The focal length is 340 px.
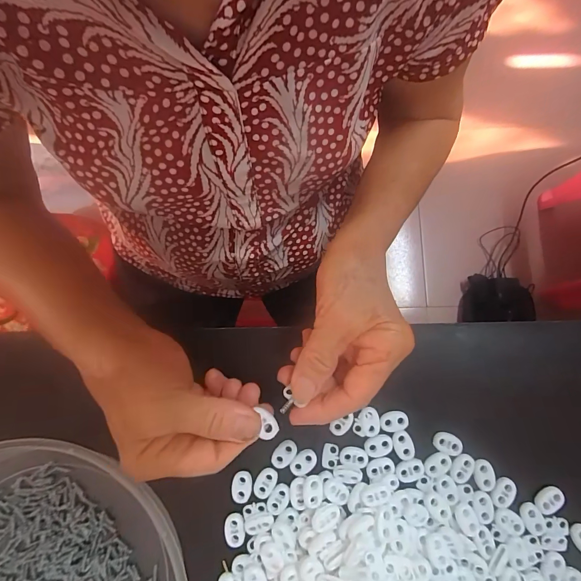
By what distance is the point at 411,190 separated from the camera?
0.901 feet

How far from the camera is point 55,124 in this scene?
23.6 cm

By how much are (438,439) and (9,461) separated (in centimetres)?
34.2

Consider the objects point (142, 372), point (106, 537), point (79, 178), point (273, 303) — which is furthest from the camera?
point (273, 303)

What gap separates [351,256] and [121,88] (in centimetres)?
16.8

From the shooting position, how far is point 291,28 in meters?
0.182

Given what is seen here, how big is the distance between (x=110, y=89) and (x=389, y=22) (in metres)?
0.171

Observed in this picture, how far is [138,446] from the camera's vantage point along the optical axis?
206mm

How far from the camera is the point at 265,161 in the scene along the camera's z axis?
0.253 metres

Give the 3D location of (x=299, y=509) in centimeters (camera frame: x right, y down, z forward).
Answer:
(0.8, 16.8, 26.7)

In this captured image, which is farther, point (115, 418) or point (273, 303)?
point (273, 303)

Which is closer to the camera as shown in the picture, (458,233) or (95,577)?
(95,577)

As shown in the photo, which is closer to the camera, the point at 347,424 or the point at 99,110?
the point at 99,110

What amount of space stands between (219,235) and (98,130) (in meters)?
0.133

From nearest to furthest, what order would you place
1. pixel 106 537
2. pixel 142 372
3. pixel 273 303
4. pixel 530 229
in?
pixel 142 372
pixel 106 537
pixel 273 303
pixel 530 229

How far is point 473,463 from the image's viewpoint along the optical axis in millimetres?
261

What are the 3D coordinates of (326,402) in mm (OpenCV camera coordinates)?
(22, 68, 208)

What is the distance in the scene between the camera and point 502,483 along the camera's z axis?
0.259 meters

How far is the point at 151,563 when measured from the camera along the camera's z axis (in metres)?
0.275

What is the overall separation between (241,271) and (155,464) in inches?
8.05

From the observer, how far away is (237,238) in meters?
0.339

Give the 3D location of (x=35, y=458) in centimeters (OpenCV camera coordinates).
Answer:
(-20.1, 13.3, 28.9)
